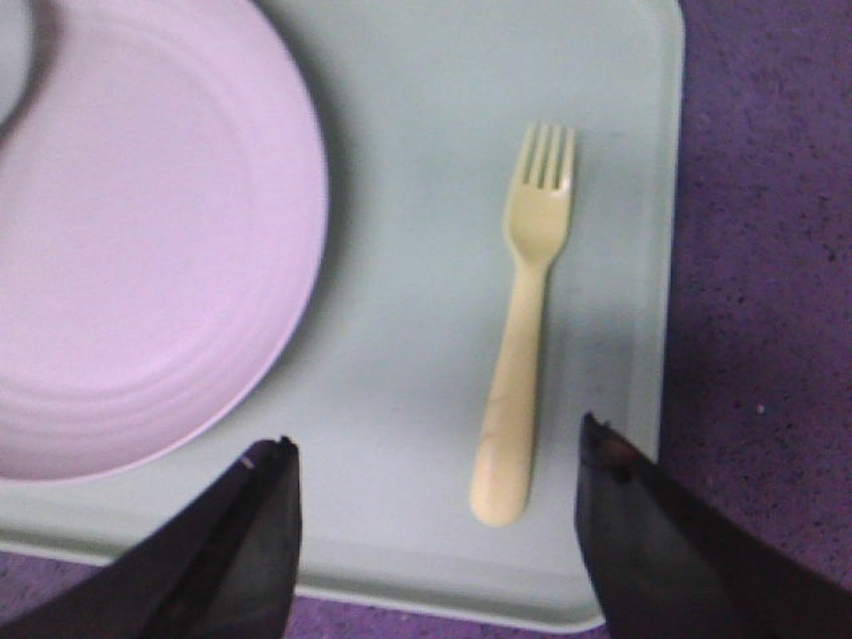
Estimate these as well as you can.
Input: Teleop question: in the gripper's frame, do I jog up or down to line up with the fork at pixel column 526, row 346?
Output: Move the gripper down.
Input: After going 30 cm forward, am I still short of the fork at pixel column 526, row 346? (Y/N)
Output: N
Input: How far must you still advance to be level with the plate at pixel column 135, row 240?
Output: That'd be 17.9 cm.
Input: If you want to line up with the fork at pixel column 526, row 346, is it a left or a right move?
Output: right
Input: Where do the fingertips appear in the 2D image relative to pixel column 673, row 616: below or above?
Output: The fingertips appear above pixel column 673, row 616 in the 2D image.
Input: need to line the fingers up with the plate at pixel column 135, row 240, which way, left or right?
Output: I'd say left.
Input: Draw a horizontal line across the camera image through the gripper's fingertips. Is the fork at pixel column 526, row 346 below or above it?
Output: In the camera image, the fork at pixel column 526, row 346 is above the gripper's fingertips.
